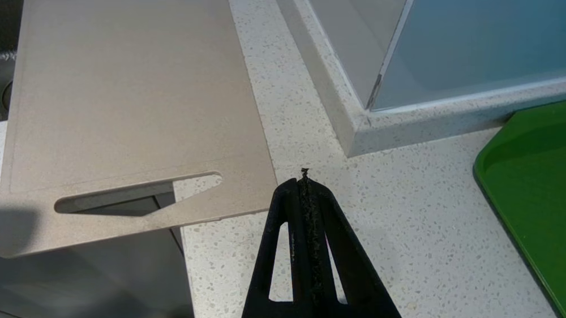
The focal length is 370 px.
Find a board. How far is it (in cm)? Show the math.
Position in the image: (129, 107)
Edge pixels: (7, 128), (262, 128)
Span in pixels = 262 − 7 = 255 px
Actual span ≈ 26.6 cm
Depth = focal length × actual span ÷ span in pixels = 370 × 26.6 ÷ 255 = 38.6 cm
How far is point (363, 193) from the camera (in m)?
0.353
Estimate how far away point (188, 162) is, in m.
0.363
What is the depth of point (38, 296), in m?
0.583
